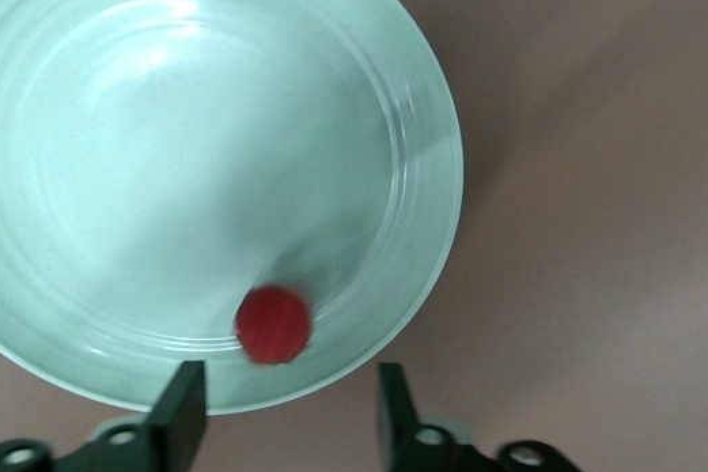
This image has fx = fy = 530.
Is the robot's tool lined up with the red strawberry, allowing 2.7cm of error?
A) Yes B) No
A
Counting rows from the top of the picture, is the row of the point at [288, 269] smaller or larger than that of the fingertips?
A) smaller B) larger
A
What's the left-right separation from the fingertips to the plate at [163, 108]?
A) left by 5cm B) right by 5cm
A
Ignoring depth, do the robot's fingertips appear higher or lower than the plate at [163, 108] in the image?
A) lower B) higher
A
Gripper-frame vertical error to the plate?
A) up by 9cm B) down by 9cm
A
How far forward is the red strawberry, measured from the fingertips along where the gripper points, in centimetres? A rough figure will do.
5cm
